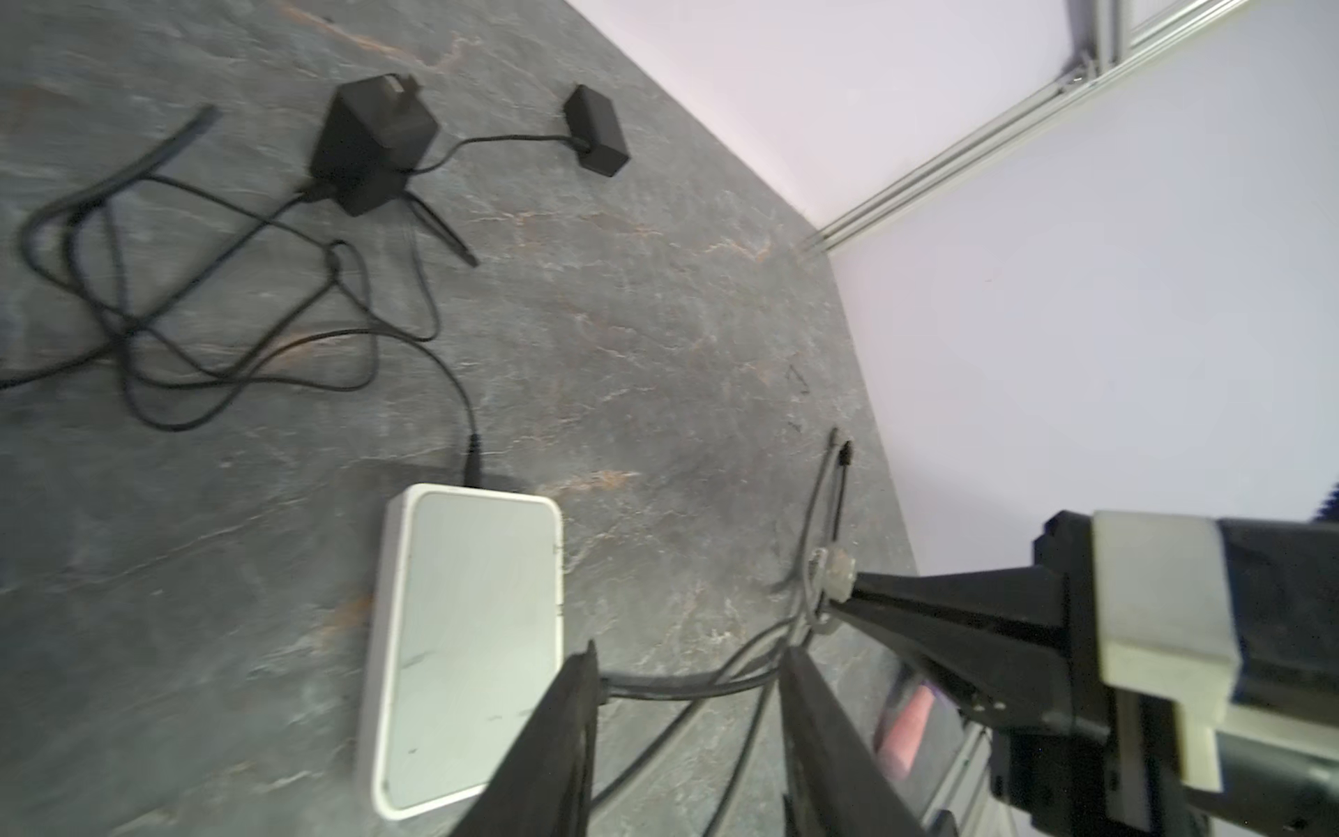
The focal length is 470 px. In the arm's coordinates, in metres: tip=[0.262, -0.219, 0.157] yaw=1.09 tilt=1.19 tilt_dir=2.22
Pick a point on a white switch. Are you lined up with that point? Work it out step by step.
White switch: at (471, 653)
Where the gripper would land, going straight down: (419, 696)
Error right in the image ~ 0.015 m
Error up in the image ~ 0.014 m
Image right, in the arm's axes = (cos(yaw), sin(yaw)) = (cos(1.09), sin(1.09)) = (0.462, 0.887)
Image up, in the arm's axes = (-sin(yaw), cos(yaw)) = (-0.887, 0.462)
Move = error right * image right + error up * image up = 0.015 * (0.462, 0.887) + 0.014 * (-0.887, 0.462) = (-0.005, 0.020) m
Goal = tip + move = (0.262, -0.219) + (-0.005, 0.020) = (0.257, -0.199) m
Length of the move = sqrt((-0.005)**2 + 0.020**2) = 0.021 m
Lined up (within 0.02 m)? 0.021 >= 0.02, so no
